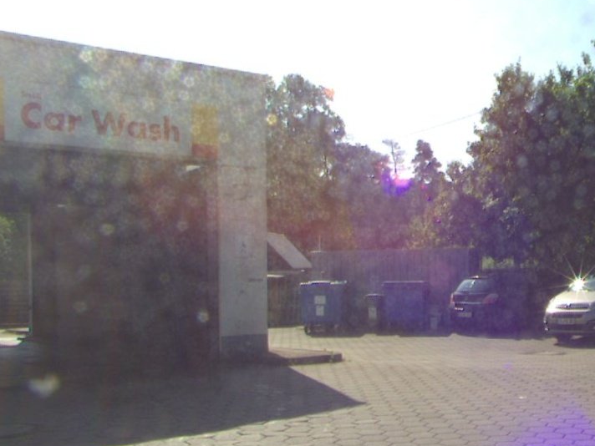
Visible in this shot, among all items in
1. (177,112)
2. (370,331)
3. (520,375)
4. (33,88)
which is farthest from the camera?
(370,331)

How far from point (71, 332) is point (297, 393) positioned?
13.5 metres

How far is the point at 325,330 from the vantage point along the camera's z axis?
22.8m

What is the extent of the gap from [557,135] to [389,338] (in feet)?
23.4

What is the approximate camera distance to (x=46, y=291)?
75.1 feet

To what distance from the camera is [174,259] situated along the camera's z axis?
14.6 m

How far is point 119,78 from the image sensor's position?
12.9 metres

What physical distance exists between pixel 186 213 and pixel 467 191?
9.78 meters

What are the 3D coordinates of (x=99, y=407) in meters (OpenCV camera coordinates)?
(-2.03, 1.88, 9.16)

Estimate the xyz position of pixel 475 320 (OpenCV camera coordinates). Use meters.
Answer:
(4.43, 2.32, 19.95)

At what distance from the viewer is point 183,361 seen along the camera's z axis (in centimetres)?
1343

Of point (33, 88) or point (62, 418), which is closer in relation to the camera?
point (62, 418)

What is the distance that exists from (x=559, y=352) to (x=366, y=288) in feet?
28.0

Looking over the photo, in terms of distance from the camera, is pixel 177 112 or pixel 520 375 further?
pixel 177 112

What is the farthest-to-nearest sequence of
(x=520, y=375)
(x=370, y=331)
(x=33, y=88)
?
(x=370, y=331) → (x=33, y=88) → (x=520, y=375)

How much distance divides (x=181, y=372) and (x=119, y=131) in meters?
3.53

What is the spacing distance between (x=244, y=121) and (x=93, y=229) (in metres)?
7.82

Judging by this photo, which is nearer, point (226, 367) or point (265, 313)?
point (226, 367)

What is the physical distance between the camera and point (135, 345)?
15.4m

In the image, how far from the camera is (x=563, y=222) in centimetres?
2139

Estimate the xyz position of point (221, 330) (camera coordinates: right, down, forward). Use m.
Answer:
(-1.14, 1.64, 13.39)

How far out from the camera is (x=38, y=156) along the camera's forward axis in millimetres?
13600

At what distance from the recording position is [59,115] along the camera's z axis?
12.4 metres
